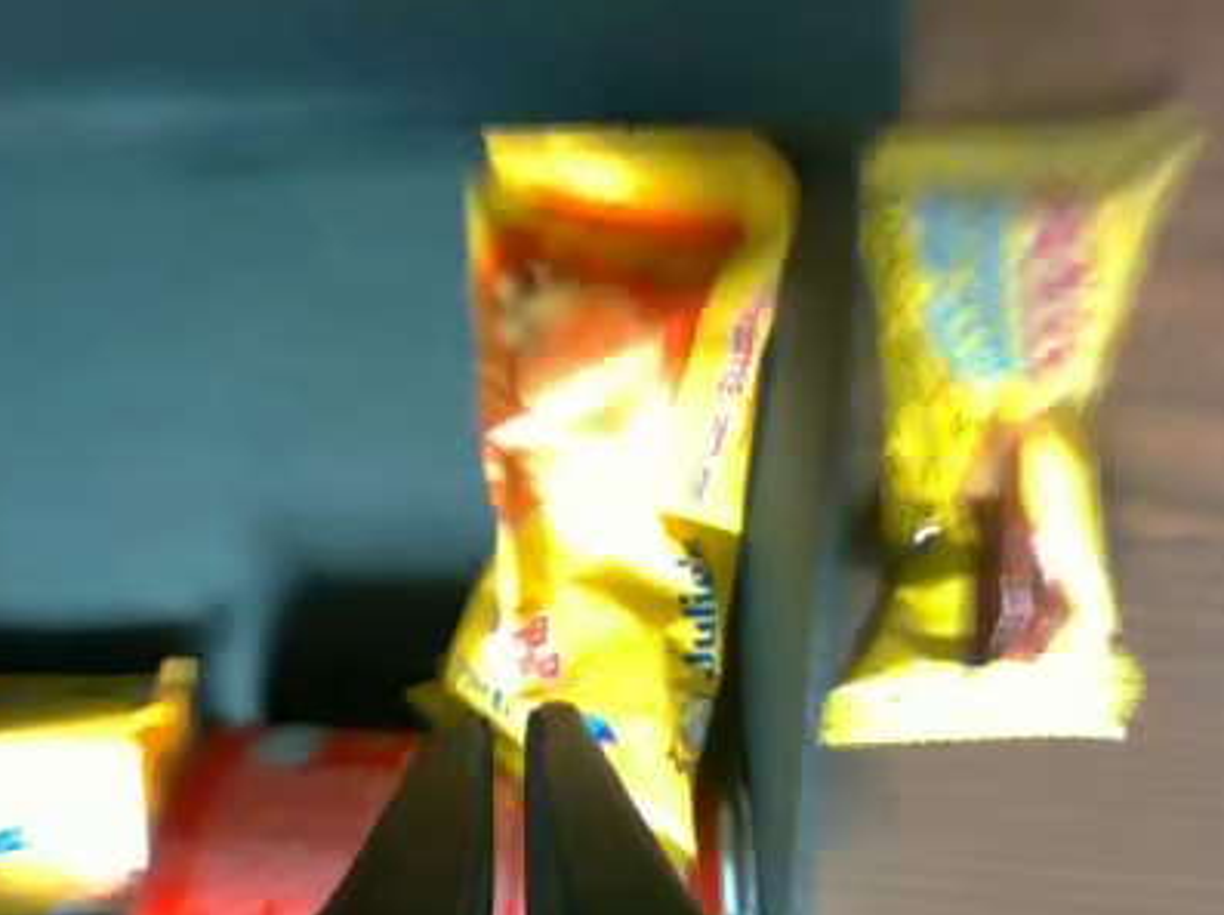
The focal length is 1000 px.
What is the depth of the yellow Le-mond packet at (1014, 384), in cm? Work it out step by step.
Real span ≈ 10.6 cm
Edges: (988, 737), (1033, 128)
Span in the image = √((1033 − 988)² + (737 − 128)²) = 611 px
Depth = focal length × real span / span in the image = 1000 × 10.6 / 611 = 17.3 cm
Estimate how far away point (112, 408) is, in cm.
20.3
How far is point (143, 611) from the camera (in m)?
0.215
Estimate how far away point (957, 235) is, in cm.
15.8
